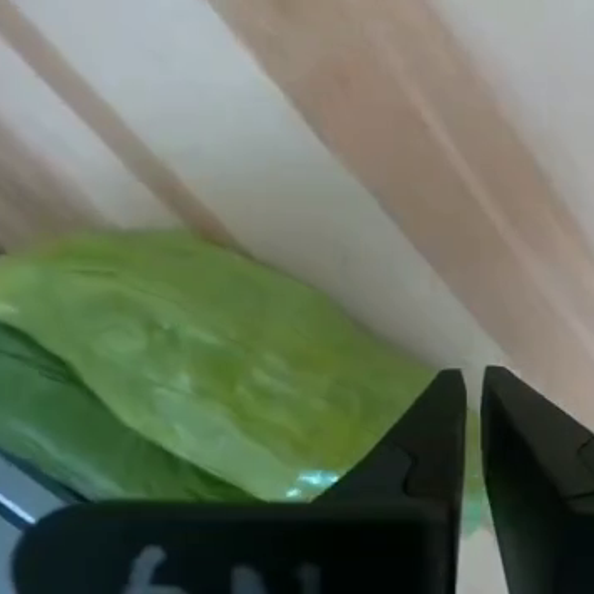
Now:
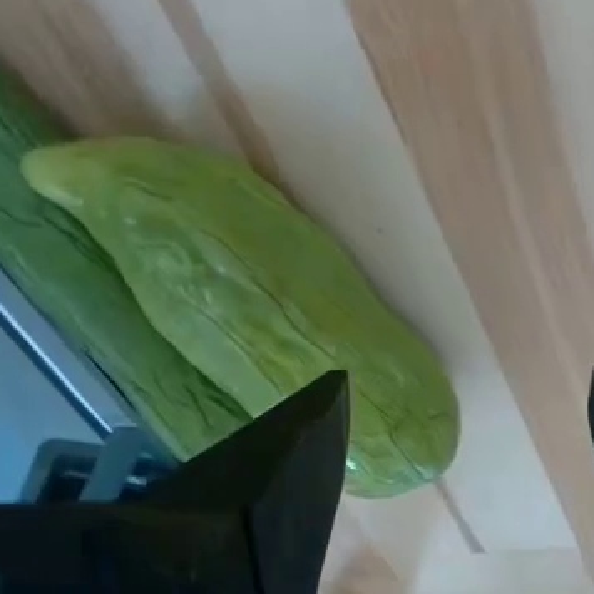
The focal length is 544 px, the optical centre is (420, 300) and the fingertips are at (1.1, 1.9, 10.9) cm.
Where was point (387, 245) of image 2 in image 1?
[360, 274]
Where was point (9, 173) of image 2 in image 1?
out of view
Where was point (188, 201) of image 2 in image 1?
[132, 272]
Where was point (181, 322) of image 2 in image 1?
[153, 408]
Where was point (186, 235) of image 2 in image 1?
[135, 303]
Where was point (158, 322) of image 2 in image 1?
[129, 417]
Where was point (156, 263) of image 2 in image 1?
[109, 347]
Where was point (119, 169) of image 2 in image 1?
[52, 260]
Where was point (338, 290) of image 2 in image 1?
[318, 328]
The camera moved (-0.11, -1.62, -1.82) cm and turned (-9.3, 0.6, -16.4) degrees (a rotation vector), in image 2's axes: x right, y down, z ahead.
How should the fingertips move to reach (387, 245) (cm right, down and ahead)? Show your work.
In image 1: (360, 274)
Lens distortion: small
Without the rotation = (360, 274) rotated by (9.3, -0.6, 16.4) degrees = (376, 168)
Shift in y = 168 - 245 = -77 px
Pixels from centre = 168 - 300 = -132 px
Depth = (focal length * move down - pixels from centre * move ahead) / shift = (544 * (-1.62) - (-132) * (-1.82)) / (-77) = (-881.28 - 240.24) / (-77) = -1121.52 / (-77) = 14.6 cm
Right of the camera = (x - centre x) * depth / focal length = (387 - 420) * 14.6 / 544 = -0.9 cm
Down from the camera = (y - centre y) * depth / focal length = (245 - 300) * 14.6 / 544 = -1.5 cm
Offset = (right, down, depth) - fingertips = (-0.9, -1.5, 14.6) - (1.1, 1.9, 10.9) = (-2.0, -3.4, 3.7) cm
Is that point where the fingertips would close? no
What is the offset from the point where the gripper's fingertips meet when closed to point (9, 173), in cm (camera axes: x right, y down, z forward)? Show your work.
In image 1: out of view, so can't triangulate
Depth: about 13.7 cm
Right of the camera = (x - centre x) * depth / focal length = (9 - 420) * 13.7 / 544 = -10.4 cm
Down from the camera = (y - centre y) * depth / focal length = (173 - 300) * 13.7 / 544 = -3.2 cm
Offset = (right, down, depth) - fingertips = (-10.4, -3.2, 13.7) - (1.1, 1.9, 10.9) = (-11.5, -5.1, 2.8) cm
Is that point where the fingertips would close? no
